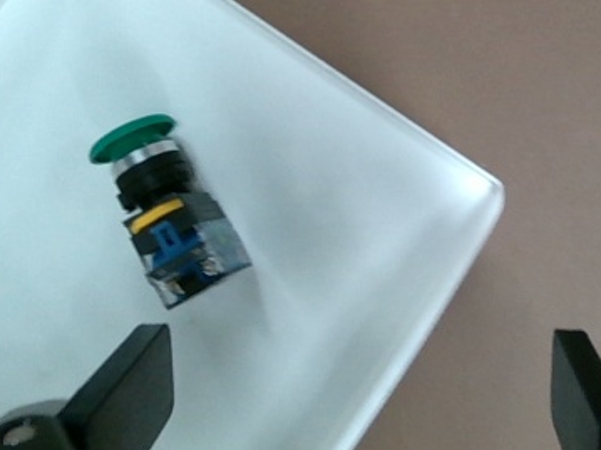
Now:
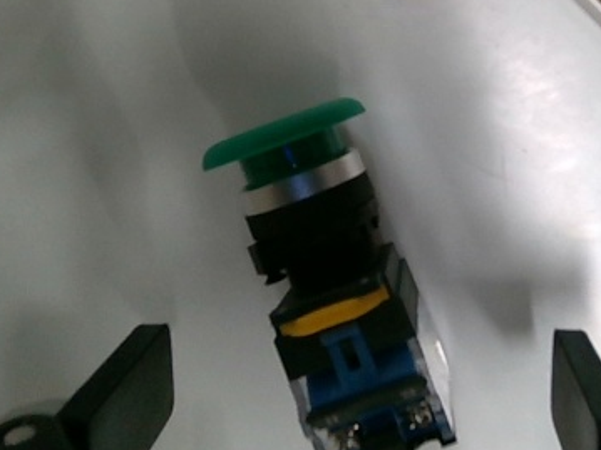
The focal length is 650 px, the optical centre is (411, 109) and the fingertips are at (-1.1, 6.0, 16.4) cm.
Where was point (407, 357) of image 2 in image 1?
[195, 234]
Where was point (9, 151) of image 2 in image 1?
out of view
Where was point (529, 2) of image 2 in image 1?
[265, 51]
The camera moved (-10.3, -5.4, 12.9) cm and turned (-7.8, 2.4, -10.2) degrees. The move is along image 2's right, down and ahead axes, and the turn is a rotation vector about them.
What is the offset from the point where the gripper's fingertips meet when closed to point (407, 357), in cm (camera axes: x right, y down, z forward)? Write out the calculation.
In image 1: (195, 234)
Lens distortion: small
Corrected for the turn = (195, 234) rotated by (7.8, -2.4, 10.2) degrees = (156, 103)
Shift in y = 103 − 357 = -254 px
Pixels from centre = 103 − 109 = -6 px
Depth = (focal length × move down − pixels from centre × move ahead) ÷ shift = (650 × (-5.4) − (-6) × 12.9) ÷ (-254) = (-3510 − (-77.4)) ÷ (-254) = -3432.6 ÷ (-254) = 13.5 cm
Right of the camera = (x − centre x) × depth ÷ focal length = (407 − 411) × 13.5 ÷ 650 = -0.1 cm
Down from the camera = (y − centre y) × depth ÷ focal length = (357 − 109) × 13.5 ÷ 650 = 5.2 cm
Offset = (right, down, depth) − fingertips = (-0.1, 5.2, 13.5) − (-1.1, 6.0, 16.4) = (1.0, -0.8, -2.9) cm
Between the fingers? maybe
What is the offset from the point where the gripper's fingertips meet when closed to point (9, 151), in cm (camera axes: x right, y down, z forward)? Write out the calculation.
In image 1: out of view, so can't triangulate
Depth ≈ 17.3 cm
Right of the camera = (x − centre x) × depth ÷ focal length = (9 − 411) × 17.3 ÷ 650 = -10.7 cm
Down from the camera = (y − centre y) × depth ÷ focal length = (151 − 109) × 17.3 ÷ 650 = 1.1 cm
Offset = (right, down, depth) − fingertips = (-10.7, 1.1, 17.3) − (-1.1, 6.0, 16.4) = (-9.6, -4.9, 0.9) cm
Between the fingers? no
